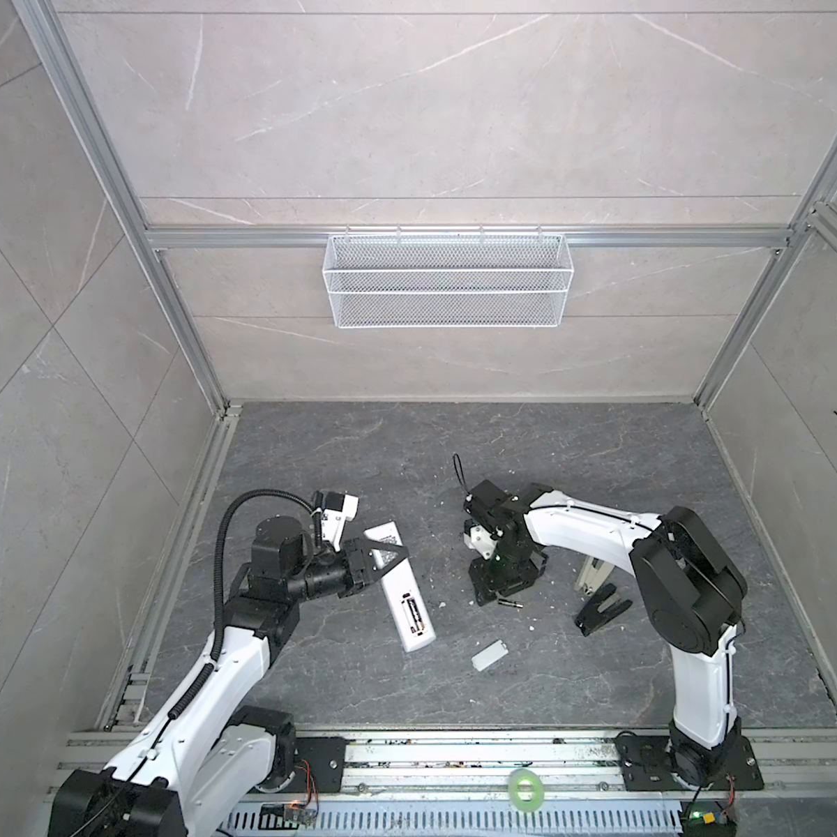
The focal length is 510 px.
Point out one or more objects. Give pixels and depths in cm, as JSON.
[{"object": "white battery cover", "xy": [487, 656], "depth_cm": 84.9}, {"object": "white wire mesh basket", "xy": [362, 289], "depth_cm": 95.2}, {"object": "green tape roll", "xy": [525, 774], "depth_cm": 74.5}]
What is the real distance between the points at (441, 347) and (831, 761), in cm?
99.0
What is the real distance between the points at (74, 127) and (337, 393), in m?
0.670
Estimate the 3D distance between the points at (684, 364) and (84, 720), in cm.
134.7
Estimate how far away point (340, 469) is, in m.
1.098
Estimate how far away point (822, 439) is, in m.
0.921
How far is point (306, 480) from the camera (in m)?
1.089
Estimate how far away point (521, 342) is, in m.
1.140
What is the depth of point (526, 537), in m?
0.705
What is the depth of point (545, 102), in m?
0.778
